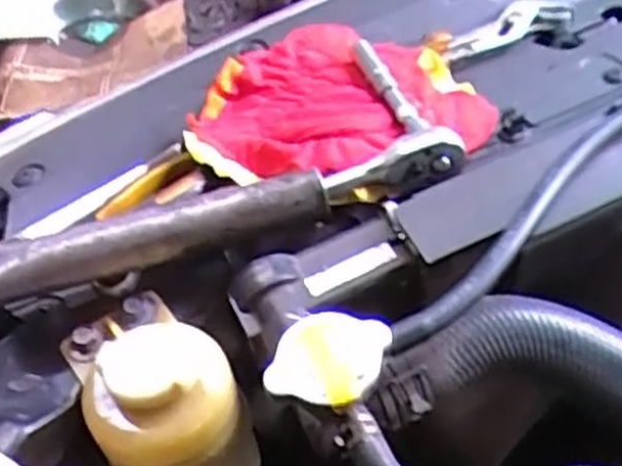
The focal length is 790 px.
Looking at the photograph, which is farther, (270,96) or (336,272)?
(270,96)

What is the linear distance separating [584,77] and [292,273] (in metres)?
0.241

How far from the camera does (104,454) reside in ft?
1.274

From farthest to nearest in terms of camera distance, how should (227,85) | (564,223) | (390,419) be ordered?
(227,85) > (564,223) > (390,419)

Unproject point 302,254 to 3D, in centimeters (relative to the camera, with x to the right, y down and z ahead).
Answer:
(-0.5, 1.2, 42.5)

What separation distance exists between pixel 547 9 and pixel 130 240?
14.49 inches

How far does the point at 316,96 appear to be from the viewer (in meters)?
0.510

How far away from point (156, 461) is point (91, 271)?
0.103 meters

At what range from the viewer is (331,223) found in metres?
0.442

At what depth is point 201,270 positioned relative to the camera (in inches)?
17.52

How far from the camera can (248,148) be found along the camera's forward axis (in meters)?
0.482

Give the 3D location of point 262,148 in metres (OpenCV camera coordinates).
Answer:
(-0.029, -0.050, 0.475)

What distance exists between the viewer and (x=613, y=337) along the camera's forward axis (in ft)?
1.261

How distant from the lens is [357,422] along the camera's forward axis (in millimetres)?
343

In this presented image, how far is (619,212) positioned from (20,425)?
32.5cm

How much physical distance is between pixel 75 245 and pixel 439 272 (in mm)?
187

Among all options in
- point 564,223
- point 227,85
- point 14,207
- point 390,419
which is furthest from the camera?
point 227,85

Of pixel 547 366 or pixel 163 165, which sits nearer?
pixel 547 366

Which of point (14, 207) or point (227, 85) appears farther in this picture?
point (227, 85)

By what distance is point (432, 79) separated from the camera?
0.544 meters

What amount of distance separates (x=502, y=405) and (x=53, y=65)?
5.496 feet

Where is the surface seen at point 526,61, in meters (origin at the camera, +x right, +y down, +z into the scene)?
(0.144, -0.115, 0.526)

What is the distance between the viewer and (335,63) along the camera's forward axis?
51.1 cm
